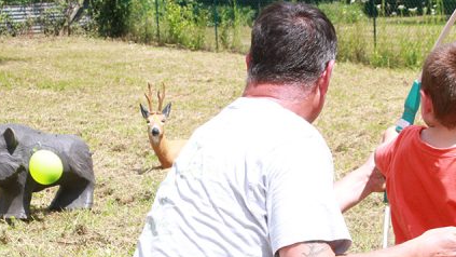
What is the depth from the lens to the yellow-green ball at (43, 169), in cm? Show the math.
Edges: (27, 168), (63, 168)
True size across the view ≈ 25.5 cm
Size in the image = 63 - 27 = 36 px
Focal length ≈ 820 px
Depth = focal length * true size / size in the image = 820 * 25.5 / 36 = 580.8 cm
